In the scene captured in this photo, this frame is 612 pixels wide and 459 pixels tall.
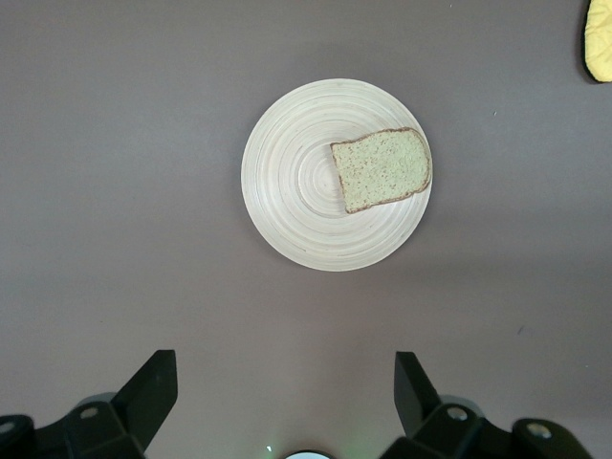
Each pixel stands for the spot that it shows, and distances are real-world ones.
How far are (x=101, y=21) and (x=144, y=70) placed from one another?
0.101 metres

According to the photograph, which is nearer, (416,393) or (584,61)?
(416,393)

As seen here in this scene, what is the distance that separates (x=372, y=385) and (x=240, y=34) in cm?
65.4

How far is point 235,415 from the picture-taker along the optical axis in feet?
2.334

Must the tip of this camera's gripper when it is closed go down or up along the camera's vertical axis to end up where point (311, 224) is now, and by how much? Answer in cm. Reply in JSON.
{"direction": "up", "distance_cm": 7.8}

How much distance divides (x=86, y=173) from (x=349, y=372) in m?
0.591

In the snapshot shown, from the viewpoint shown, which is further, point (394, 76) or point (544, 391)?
point (544, 391)

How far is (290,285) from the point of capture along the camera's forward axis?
66.4 centimetres

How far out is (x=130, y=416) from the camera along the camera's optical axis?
0.115m

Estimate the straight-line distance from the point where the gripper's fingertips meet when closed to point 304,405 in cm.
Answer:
59.9

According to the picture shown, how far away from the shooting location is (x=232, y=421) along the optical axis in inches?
28.09

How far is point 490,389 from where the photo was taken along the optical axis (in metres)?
0.678

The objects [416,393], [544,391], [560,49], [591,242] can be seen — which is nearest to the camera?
[416,393]

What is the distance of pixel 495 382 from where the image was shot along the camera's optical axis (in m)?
0.675

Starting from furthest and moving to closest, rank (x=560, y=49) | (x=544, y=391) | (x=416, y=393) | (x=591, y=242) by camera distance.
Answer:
1. (x=544, y=391)
2. (x=591, y=242)
3. (x=560, y=49)
4. (x=416, y=393)

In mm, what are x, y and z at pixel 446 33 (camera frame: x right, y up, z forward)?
(217, 316, 581)

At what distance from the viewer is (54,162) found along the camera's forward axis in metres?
0.644

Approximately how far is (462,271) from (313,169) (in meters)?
0.313

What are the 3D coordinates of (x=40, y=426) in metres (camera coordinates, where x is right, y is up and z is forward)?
(-0.534, -0.383, 0.733)

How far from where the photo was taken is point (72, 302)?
2.255 ft

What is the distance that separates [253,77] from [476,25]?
36.2 cm

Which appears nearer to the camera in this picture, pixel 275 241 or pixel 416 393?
pixel 416 393

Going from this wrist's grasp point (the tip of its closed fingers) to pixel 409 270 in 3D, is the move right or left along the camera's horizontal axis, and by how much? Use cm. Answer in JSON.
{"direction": "right", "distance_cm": 18.7}

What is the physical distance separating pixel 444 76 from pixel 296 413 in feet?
2.140

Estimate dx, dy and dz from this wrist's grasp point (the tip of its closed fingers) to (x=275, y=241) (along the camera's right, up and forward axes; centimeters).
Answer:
(-4.5, 4.9, 45.9)

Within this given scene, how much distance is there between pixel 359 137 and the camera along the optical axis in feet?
1.954

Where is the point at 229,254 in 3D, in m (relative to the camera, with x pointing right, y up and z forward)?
(-0.141, -0.038, 0.660)
